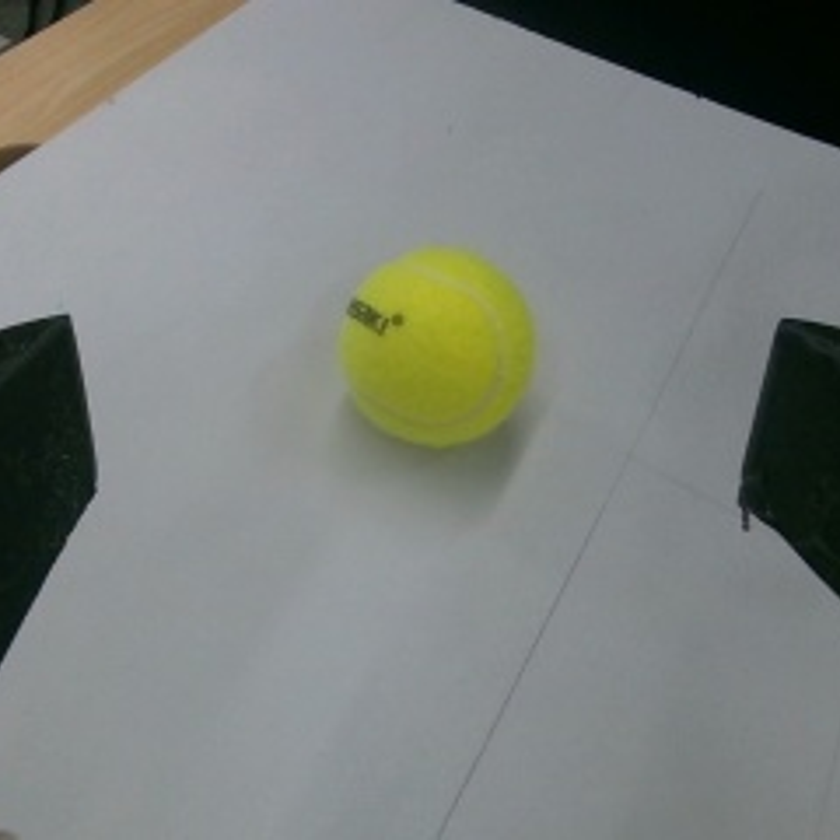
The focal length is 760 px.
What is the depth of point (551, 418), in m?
0.29
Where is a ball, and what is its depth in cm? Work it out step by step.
Position in the image: (435, 344)
Edge pixels: (437, 246), (437, 446)
Size in the image = 446 - 246 = 200 px
Real size ~ 6.5 cm
Depth = focal length * real size / size in the image = 760 * 6.5 / 200 = 24.7 cm
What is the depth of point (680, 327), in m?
0.32
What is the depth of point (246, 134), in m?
0.37
